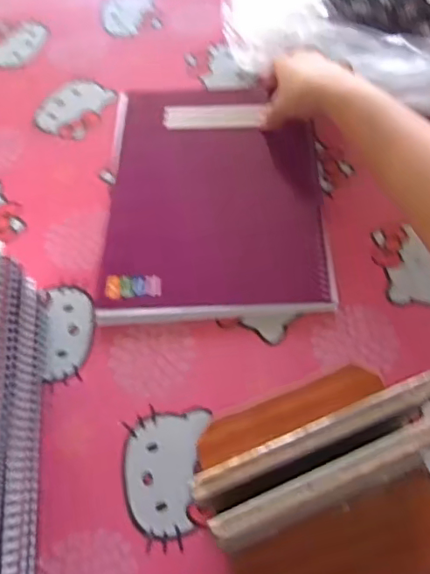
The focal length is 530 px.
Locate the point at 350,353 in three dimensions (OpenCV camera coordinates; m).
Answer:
(0.109, 0.050, 0.438)

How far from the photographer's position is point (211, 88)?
570mm

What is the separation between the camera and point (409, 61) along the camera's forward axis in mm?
499

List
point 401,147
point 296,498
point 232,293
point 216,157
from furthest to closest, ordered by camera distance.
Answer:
point 216,157 → point 232,293 → point 401,147 → point 296,498

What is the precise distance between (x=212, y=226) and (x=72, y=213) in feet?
0.445

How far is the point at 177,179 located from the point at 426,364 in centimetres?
27.4

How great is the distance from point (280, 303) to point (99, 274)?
0.159 metres

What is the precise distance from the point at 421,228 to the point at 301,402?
158 millimetres

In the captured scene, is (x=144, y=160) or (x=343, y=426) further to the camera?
(x=144, y=160)

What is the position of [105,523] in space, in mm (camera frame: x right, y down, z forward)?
(-73, 156, 410)

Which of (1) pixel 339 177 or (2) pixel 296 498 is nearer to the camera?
(2) pixel 296 498

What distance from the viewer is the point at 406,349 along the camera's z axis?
437 millimetres

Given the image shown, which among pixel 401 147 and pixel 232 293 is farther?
pixel 232 293

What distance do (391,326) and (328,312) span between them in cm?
5.3

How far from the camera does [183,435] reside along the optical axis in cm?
42.8

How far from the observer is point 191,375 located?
444 mm

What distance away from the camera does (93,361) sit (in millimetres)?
456

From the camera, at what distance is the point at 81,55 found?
0.600 meters

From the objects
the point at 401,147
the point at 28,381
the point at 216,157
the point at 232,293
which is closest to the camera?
the point at 401,147

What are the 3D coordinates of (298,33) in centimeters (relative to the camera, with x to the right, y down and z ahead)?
(8.7, -26.2, 51.3)

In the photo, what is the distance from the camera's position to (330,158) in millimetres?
513

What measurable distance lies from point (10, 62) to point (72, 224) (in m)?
0.248

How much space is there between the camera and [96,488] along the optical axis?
41.9 cm
